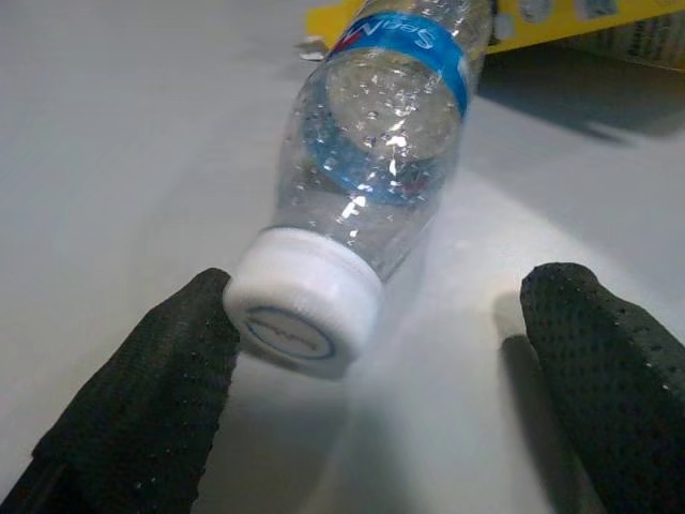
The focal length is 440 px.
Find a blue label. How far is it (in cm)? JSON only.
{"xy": [401, 43], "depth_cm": 11.1}
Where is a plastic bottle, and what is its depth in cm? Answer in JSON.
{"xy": [376, 161], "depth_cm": 9.7}
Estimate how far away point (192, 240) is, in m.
0.14
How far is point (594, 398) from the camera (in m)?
0.07
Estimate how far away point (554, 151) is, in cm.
16.3
